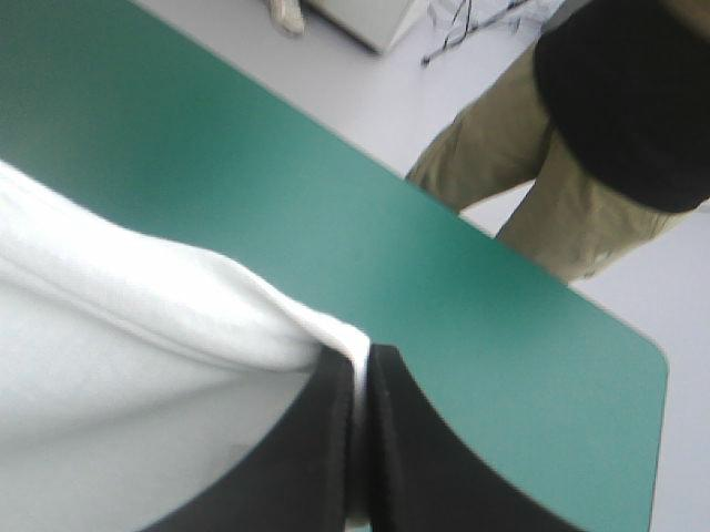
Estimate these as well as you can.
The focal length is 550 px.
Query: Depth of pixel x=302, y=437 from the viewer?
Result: 8.1 cm
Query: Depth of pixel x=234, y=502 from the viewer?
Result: 6.4 cm
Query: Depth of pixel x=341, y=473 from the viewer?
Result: 7.2 cm
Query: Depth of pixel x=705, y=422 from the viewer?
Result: 168.8 cm
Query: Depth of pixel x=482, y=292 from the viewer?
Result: 64.8 cm
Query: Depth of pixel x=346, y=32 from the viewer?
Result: 203.8 cm
